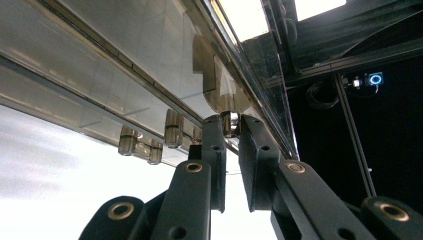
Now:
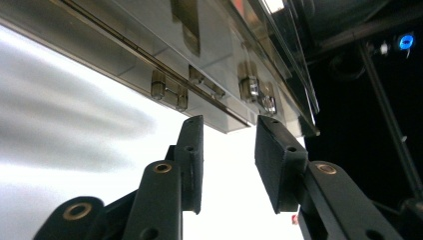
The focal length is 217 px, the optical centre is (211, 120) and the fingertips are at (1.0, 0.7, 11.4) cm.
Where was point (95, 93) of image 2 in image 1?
[56, 145]
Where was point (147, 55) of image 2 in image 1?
[116, 114]
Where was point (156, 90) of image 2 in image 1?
[124, 146]
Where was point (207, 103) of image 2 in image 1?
[182, 154]
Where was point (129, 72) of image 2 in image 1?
[93, 125]
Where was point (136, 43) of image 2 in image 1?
[102, 103]
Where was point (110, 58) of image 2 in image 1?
[71, 112]
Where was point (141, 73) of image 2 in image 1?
[108, 127]
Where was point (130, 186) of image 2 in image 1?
out of view
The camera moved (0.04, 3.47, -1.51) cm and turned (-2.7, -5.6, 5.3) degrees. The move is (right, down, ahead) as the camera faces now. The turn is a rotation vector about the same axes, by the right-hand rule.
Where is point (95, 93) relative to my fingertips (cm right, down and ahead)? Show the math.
In image 1: (56, 145)
Lens distortion: small
Without the rotation = (56, 145) rotated by (2.7, 5.6, -5.3) degrees = (89, 146)
Disparity in y = 146 - 93 = 53 px
Pixels from centre = 146 - 120 = 26 px
Depth = (focal length · move down - pixels from centre · move ahead) / disparity = (217 · 3.47 - 26 · (-1.51)) / 53 = (752.99 - (-39.26)) / 53 = 792.25 / 53 = 14.9 cm
Right of the camera = (x - centre x) · depth / focal length = (95 - 211) · 14.9 / 217 = -8.0 cm
Down from the camera = (y - centre y) · depth / focal length = (93 - 120) · 14.9 / 217 = -1.9 cm
From the fingertips = (right, down, depth) - fingertips = (-8.0, -1.9, 14.9) - (1.0, 0.7, 11.4) = (-9.0, -2.6, 3.5) cm
Between the fingers? no
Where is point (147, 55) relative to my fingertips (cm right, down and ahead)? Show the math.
In image 1: (116, 114)
Lens distortion: small
Without the rotation = (116, 114) rotated by (2.7, 5.6, -5.3) degrees = (140, 112)
Disparity in y = 112 - 55 = 57 px
Pixels from centre = 112 - 120 = -8 px
Depth = (focal length · move down - pixels from centre · move ahead) / disparity = (217 · 3.47 - (-8) · (-1.51)) / 57 = (752.99 - 12.08) / 57 = 740.91 / 57 = 13.0 cm
Right of the camera = (x - centre x) · depth / focal length = (147 - 211) · 13.0 / 217 = -3.8 cm
Down from the camera = (y - centre y) · depth / focal length = (55 - 120) · 13.0 / 217 = -3.9 cm
From the fingertips = (right, down, depth) - fingertips = (-3.8, -3.9, 13.0) - (1.0, 0.7, 11.4) = (-4.8, -4.6, 1.6) cm
Between the fingers? no
